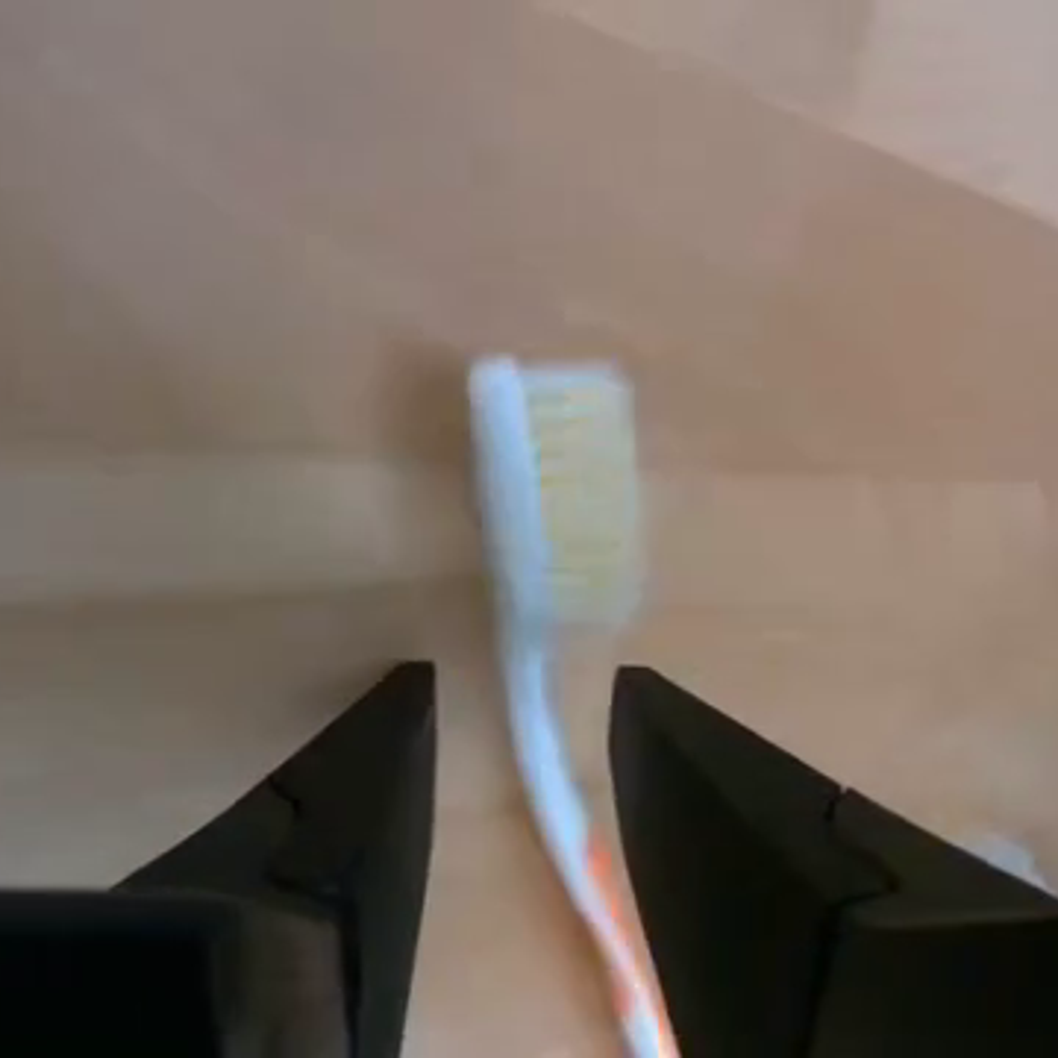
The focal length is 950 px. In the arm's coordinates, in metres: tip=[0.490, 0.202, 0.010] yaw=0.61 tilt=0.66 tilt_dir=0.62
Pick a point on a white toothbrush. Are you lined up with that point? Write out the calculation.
White toothbrush: pixel (548, 504)
Spot straight below the gripper: (469, 676)
Error right in the picture ≈ 0.012 m
Error up in the picture ≈ 0.019 m
Picture right, in the arm's axes = (cos(yaw), sin(yaw)) = (cos(0.61), sin(0.61)) = (0.820, 0.573)
Picture up, in the arm's axes = (-sin(yaw), cos(yaw)) = (-0.573, 0.820)
Move = error right × picture right + error up × picture up = 0.012 × (0.820, 0.573) + 0.019 × (-0.573, 0.820) = (-0.001, 0.022) m
Goal = tip + move = (0.490, 0.202) + (-0.001, 0.022) = (0.489, 0.224) m
Length of the move = √((-0.001)² + 0.022²) = 0.022 m
Lined up (within 0.02 m)? 0.022 ≥ 0.02, so no
